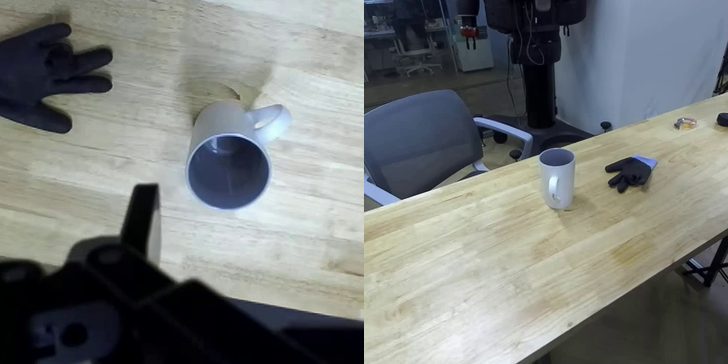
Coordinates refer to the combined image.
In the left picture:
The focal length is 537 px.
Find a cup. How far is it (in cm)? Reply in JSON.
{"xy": [228, 163], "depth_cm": 62.0}
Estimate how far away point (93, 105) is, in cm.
63.1
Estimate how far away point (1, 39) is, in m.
0.60
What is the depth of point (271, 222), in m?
0.69
